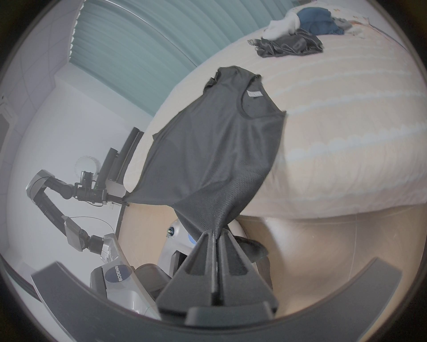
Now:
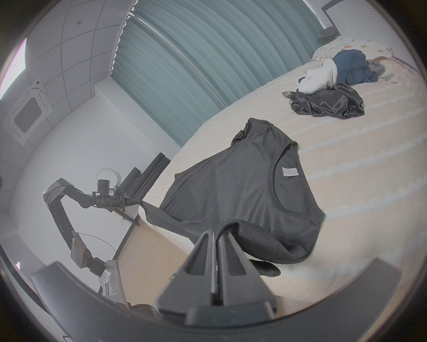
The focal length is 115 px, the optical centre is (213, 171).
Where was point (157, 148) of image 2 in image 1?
[130, 124]
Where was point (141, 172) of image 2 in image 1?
[119, 151]
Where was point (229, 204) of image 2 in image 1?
[206, 132]
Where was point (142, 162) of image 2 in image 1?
[117, 141]
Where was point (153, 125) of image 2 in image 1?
[121, 100]
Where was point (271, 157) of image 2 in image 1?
[239, 89]
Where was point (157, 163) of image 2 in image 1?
[133, 138]
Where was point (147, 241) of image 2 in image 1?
[141, 216]
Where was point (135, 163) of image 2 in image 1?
[110, 144]
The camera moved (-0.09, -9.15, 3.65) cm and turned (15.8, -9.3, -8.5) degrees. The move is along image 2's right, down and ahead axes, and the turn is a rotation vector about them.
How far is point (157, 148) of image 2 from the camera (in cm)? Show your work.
Same point in image 1: (130, 124)
Lens distortion: too large to triangulate
Estimated depth ≈ 236.0 cm
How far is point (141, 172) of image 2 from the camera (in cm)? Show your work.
Same point in image 1: (119, 151)
Lens distortion: too large to triangulate
Estimated depth ≈ 217.4 cm
